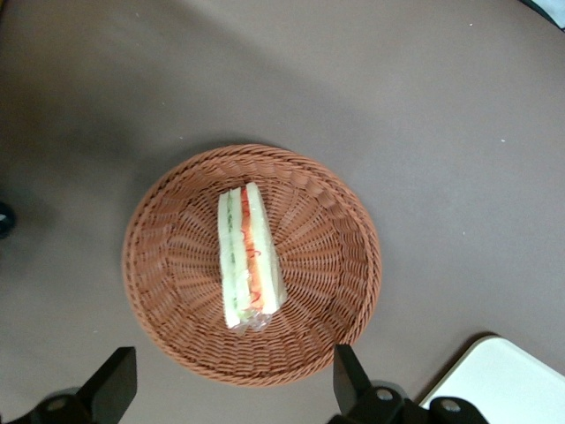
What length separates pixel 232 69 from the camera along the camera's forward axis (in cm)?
38.8

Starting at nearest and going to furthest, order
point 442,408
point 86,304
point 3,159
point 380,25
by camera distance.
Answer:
point 442,408 → point 380,25 → point 3,159 → point 86,304

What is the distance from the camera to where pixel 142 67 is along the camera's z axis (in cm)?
38.6

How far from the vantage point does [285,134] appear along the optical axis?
0.41 m

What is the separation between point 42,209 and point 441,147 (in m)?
0.50

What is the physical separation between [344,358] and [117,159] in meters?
0.38

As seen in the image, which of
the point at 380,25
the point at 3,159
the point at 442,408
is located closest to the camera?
the point at 442,408

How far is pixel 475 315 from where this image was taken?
0.47m

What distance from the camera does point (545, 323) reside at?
0.47 m

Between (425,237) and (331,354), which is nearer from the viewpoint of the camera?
(331,354)

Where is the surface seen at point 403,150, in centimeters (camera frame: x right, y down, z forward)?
(14.3, -7.9, 41.2)

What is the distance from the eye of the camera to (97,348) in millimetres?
469

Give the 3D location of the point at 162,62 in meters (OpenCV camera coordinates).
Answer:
(-0.138, -0.174, 0.385)

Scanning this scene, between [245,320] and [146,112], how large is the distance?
26.3cm

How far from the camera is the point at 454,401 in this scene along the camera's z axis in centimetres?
9.9

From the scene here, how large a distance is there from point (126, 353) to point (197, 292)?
0.31 m

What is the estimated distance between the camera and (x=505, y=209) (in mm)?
431

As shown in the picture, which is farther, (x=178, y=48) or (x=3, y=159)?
(x=3, y=159)

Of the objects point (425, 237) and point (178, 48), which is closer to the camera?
point (178, 48)

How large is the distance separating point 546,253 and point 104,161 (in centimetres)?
57.3

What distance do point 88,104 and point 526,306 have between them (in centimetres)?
61.5

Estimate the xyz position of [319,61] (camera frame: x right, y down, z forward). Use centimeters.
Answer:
(3.9, -17.6, 38.7)

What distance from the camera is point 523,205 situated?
430 mm
